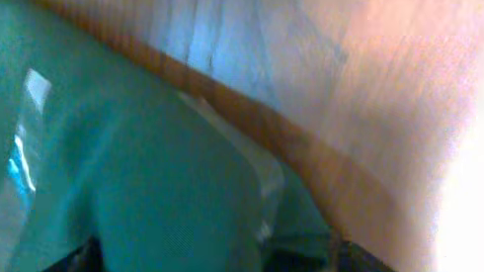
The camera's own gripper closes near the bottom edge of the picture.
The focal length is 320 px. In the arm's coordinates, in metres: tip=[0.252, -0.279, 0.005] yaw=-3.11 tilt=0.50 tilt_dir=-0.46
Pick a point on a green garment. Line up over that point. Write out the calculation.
Green garment: at (147, 183)
Where the gripper would land: (221, 266)
Error right in the image ≈ -0.012 m
Error up in the image ≈ 0.028 m
Image right, in the arm's axes = (cos(yaw), sin(yaw)) = (cos(-3.11), sin(-3.11)) = (-1.000, -0.032)
Image up, in the arm's axes = (-sin(yaw), cos(yaw)) = (0.032, -1.000)
Move = error right * image right + error up * image up = -0.012 * (-1.000, -0.032) + 0.028 * (0.032, -1.000) = (0.013, -0.028) m
Target = tip + move = (0.252, -0.279) + (0.013, -0.028) = (0.265, -0.307) m
Length of the move = sqrt(0.013^2 + (-0.028)^2) = 0.031 m
Lined up before the move (within 0.02 m)? 0.031 >= 0.02, so no
